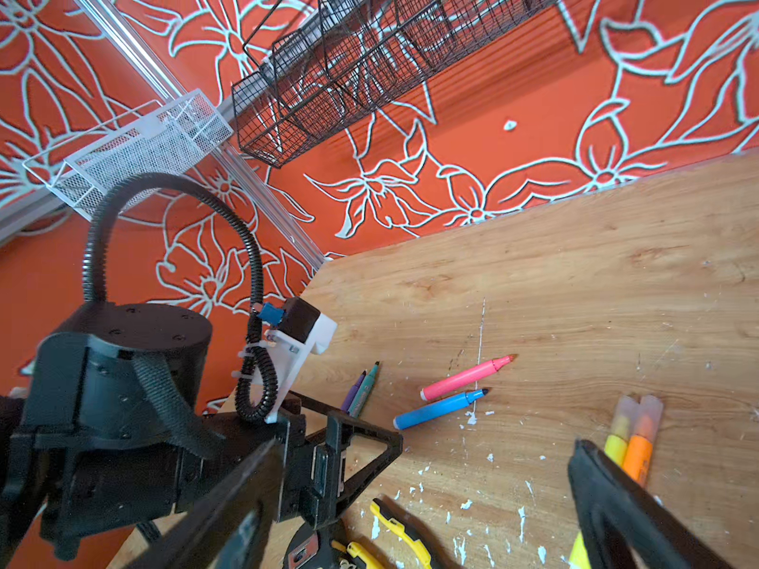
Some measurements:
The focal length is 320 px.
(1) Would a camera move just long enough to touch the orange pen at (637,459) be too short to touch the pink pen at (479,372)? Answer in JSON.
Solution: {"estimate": "yes"}
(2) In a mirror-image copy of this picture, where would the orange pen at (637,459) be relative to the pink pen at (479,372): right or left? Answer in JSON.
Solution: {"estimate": "left"}
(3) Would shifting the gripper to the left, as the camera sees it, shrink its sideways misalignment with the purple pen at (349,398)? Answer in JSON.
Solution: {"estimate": "yes"}
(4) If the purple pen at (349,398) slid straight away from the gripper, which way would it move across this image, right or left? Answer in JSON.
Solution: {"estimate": "left"}
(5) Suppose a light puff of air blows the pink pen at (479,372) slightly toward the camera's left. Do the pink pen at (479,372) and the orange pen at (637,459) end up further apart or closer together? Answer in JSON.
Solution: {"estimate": "further apart"}
